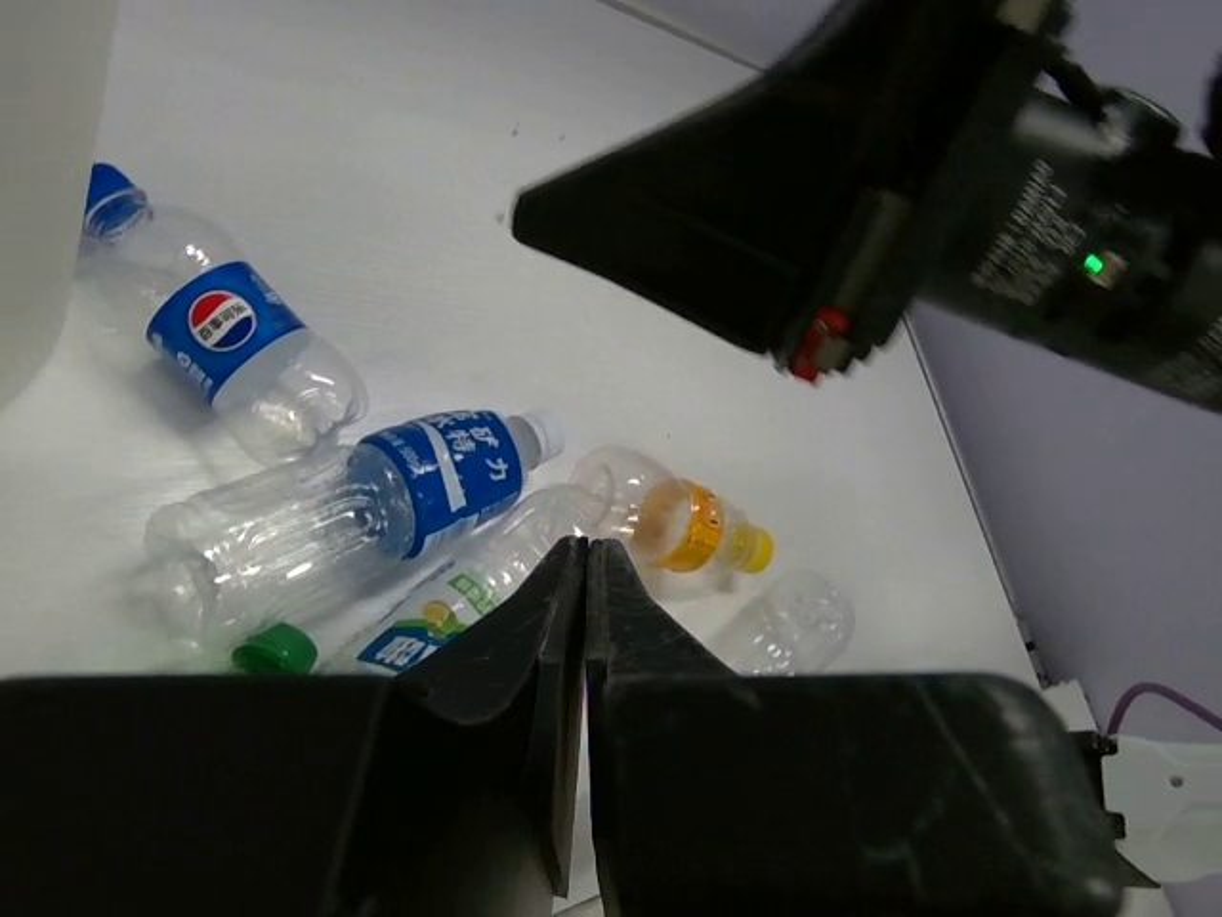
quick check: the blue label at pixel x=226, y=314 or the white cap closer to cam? the blue label
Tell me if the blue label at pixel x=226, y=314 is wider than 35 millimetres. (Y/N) Y
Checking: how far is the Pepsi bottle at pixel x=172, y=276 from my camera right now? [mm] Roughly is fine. approximately 349 millimetres
